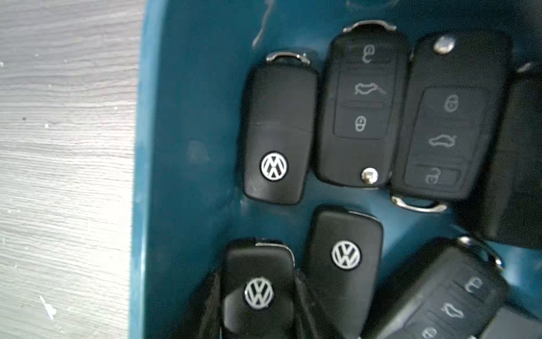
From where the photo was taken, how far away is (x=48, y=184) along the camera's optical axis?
148 millimetres

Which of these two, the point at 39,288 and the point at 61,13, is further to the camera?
the point at 39,288

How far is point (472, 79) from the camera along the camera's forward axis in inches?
2.62

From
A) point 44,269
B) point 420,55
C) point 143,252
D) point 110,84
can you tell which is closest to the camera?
point 143,252

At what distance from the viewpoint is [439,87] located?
0.07m

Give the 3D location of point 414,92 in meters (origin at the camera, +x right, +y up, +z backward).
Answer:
(0.057, 0.027, -0.071)

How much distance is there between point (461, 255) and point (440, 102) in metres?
0.06

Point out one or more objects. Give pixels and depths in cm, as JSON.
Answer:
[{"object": "car key", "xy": [257, 264], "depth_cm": 7.9}]

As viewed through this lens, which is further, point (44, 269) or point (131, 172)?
point (44, 269)

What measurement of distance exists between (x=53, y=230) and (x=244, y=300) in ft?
0.58

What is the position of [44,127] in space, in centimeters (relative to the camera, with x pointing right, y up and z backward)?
(-16.5, 3.0, -14.3)

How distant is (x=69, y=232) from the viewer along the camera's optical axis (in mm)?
149

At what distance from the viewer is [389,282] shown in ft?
0.31

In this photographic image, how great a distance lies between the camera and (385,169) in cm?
7.5

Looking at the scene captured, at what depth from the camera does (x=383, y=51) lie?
0.234ft

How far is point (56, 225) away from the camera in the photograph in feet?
0.50

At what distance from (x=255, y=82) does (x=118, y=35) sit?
0.11 meters

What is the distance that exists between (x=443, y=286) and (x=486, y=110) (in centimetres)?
6.6
